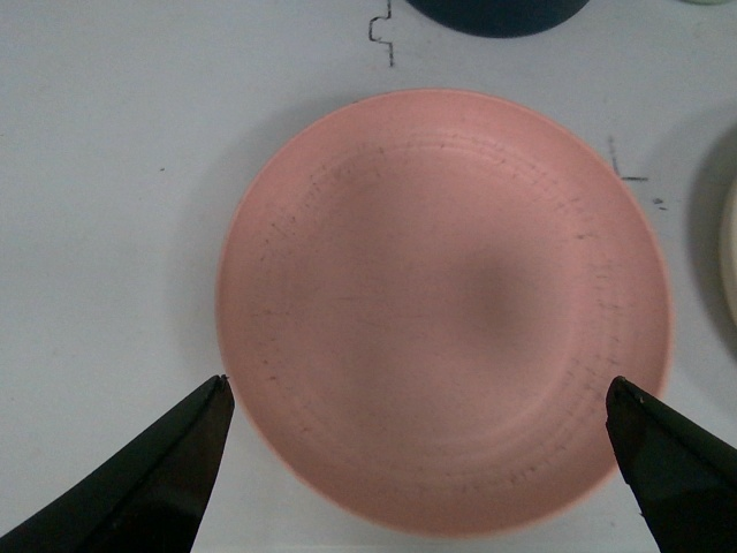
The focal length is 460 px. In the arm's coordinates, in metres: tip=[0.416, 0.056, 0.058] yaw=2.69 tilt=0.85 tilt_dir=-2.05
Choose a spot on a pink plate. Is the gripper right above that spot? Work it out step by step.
Pink plate: at (441, 285)
Going straight down, the gripper lands at: (371, 413)
Offset right in the image ≈ 0.037 m
Offset up in the image ≈ 0.068 m
Image right, in the arm's axes = (cos(yaw), sin(yaw)) = (cos(2.69), sin(2.69)) = (-0.900, 0.436)
Image up, in the arm's axes = (-sin(yaw), cos(yaw)) = (-0.436, -0.900)
Move = offset right × image right + offset up × image up = 0.037 × (-0.900, 0.436) + 0.068 × (-0.436, -0.900) = (-0.063, -0.045) m
New position = tip + move = (0.416, 0.056) + (-0.063, -0.045) = (0.353, 0.011) m
Length of the move = √((-0.063)² + (-0.045)²) = 0.077 m
Lined up (within 0.02 m)? 0.077 ≥ 0.02, so no
